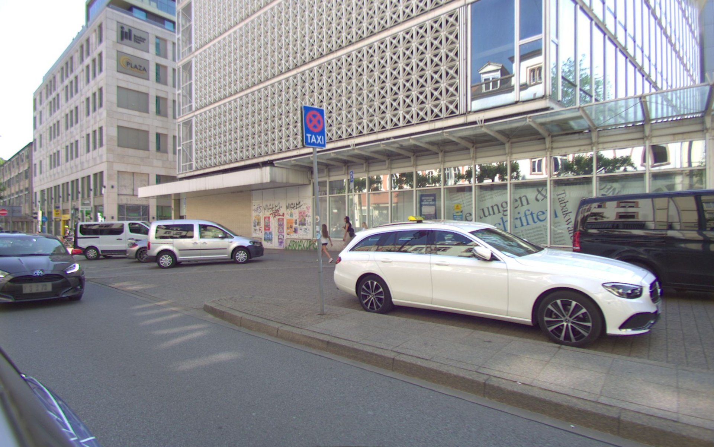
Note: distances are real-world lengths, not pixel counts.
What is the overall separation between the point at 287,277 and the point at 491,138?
29.1ft

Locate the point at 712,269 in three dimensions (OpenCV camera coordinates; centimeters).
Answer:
(564, 71, 580)

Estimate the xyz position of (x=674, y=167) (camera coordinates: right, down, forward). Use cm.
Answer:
(904, -149, 1038)

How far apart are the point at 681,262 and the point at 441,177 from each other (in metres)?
10.7

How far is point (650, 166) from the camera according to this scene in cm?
1071

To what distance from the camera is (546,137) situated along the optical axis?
12.3 metres

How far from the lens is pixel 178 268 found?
13.6 m

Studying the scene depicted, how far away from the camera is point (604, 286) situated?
4.13 m

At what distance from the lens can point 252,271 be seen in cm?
1197

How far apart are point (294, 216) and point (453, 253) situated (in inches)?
642

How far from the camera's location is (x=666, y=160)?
12222mm

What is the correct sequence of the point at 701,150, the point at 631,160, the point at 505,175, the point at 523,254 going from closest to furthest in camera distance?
1. the point at 523,254
2. the point at 701,150
3. the point at 631,160
4. the point at 505,175

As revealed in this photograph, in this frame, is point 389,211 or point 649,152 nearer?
point 649,152

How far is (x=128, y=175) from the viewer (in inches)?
1670

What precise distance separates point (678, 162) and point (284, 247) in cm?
1749

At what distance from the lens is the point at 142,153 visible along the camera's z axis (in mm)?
43271

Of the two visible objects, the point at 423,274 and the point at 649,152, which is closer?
the point at 423,274

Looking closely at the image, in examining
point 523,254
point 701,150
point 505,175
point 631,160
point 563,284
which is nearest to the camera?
point 563,284

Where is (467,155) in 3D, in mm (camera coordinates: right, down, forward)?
(4479, -2522, 14373)

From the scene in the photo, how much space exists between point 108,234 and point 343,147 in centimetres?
1296

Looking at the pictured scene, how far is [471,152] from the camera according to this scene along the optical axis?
14.0 metres

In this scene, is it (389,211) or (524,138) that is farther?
(389,211)

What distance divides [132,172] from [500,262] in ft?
153
